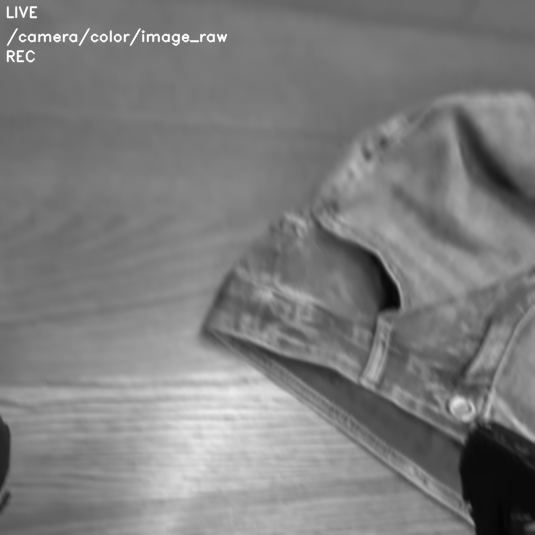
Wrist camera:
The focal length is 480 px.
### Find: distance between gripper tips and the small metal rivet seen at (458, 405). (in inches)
11.0

